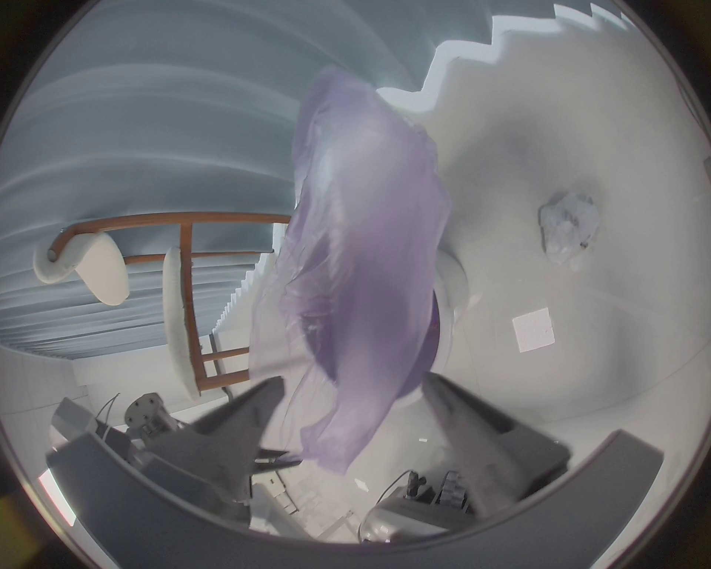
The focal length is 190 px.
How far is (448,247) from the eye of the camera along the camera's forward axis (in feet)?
1.142

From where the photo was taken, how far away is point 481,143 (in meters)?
0.263

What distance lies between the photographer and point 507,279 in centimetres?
26.7

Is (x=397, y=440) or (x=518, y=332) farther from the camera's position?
(x=397, y=440)

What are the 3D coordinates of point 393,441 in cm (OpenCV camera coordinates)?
(10.1, 40.6, 40.5)

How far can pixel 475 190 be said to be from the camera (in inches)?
11.68

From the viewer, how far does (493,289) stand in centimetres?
28.1

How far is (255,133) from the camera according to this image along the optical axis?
1.107ft

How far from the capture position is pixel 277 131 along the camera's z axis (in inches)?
14.43

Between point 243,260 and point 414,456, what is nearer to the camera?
point 414,456

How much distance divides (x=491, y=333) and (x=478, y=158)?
0.316 m

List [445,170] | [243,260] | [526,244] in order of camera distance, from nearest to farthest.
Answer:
[526,244]
[445,170]
[243,260]

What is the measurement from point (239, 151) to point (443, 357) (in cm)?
53.2

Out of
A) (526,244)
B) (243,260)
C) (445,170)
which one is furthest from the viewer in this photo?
(243,260)

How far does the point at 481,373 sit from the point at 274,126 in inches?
26.88

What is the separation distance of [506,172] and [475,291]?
219mm

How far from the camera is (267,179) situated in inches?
17.67

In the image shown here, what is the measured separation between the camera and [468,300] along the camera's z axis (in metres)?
0.320

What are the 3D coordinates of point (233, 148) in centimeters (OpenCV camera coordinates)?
(-26.9, -30.2, 32.7)

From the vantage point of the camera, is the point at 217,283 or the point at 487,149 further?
the point at 217,283

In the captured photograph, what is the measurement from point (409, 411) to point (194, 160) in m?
0.737

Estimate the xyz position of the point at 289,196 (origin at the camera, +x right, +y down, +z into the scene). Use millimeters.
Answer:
(-194, -261, 522)

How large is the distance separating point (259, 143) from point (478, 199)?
1.594 feet
